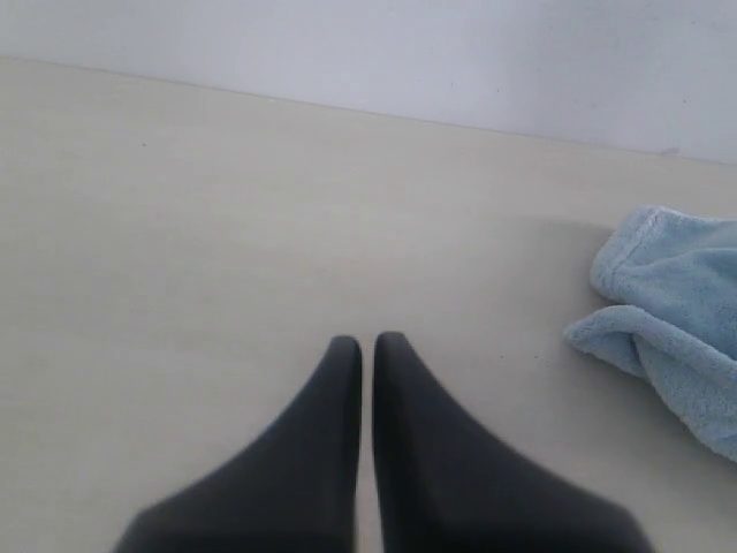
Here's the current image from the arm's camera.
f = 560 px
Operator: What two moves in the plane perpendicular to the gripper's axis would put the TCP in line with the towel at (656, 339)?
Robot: 16.4 cm right / 9.0 cm down.
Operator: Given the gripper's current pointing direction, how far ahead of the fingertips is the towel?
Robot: 18.7 cm.
